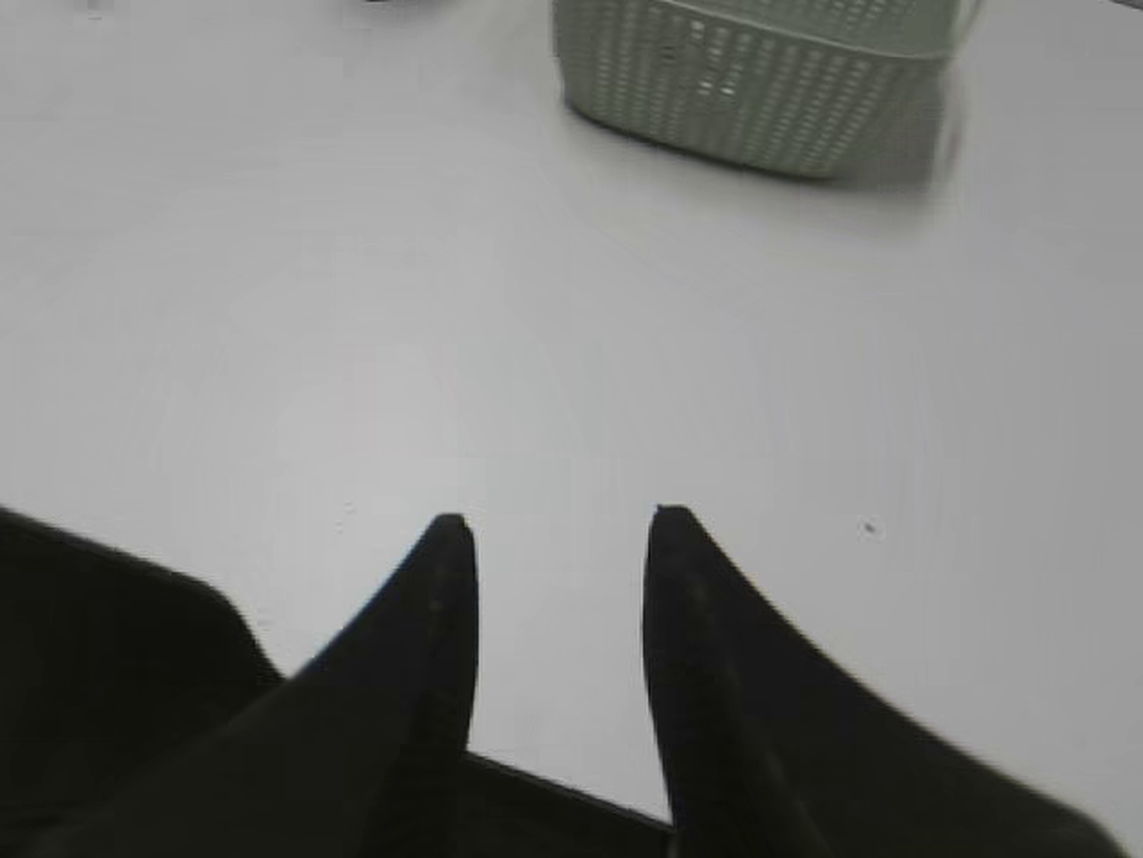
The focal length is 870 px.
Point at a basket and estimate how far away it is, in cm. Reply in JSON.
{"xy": [795, 88], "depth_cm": 40.9}
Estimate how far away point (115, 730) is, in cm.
30.1
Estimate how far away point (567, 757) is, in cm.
30.5
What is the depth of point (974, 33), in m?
0.54
